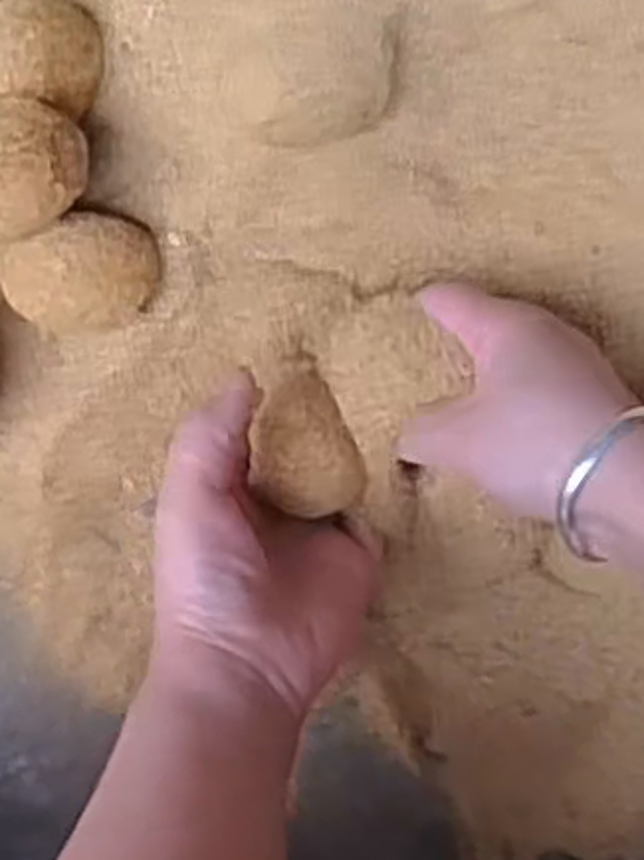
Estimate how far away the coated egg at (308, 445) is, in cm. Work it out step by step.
Endpoints: (266, 367), (336, 515)
Actual span ≈ 6.2 cm
Span in pixels = √((336 - 266)² + (515 - 367)²) = 164 px
Focal length ≈ 1230 px
Distance from the camera = focal length · actual span / span in pixels = 1230 · 6.2 / 164 = 46.5 cm
